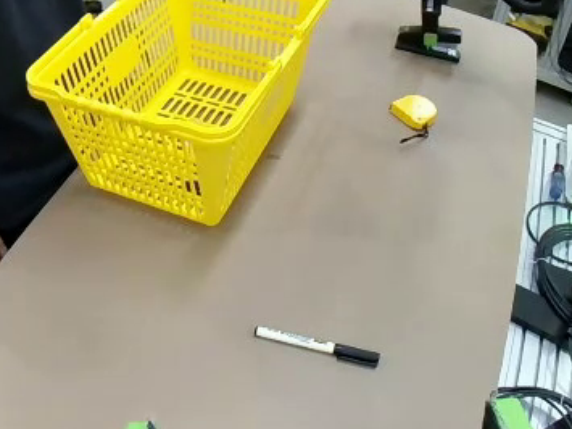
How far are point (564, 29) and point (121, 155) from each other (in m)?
2.29

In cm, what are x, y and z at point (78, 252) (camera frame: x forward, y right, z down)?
(67.6, -25.2, 4.4)

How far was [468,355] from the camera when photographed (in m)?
0.62

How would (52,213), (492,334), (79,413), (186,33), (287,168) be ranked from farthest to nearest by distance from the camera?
(186,33)
(287,168)
(52,213)
(492,334)
(79,413)

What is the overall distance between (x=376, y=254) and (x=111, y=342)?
328 mm

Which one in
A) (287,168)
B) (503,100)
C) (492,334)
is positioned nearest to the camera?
(492,334)

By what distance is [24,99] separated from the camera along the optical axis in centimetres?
78.2

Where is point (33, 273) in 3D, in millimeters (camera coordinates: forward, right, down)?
(652, -303, 68)

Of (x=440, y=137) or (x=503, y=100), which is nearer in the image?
(x=440, y=137)

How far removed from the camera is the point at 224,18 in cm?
82.4

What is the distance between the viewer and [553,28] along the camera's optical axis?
251.7cm

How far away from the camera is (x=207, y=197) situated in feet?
2.13

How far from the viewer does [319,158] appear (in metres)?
0.81

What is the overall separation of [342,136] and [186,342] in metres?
0.39

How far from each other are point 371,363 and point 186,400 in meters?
0.20

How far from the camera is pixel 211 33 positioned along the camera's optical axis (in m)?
0.85

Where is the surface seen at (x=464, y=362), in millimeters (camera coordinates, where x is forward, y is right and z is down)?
(614, 199, 162)

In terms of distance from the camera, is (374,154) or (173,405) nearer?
(173,405)

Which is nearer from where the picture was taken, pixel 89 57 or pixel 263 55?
pixel 89 57

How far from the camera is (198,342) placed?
0.61 m

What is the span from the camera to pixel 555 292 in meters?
0.84

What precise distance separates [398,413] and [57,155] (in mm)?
642

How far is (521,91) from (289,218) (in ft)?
1.72
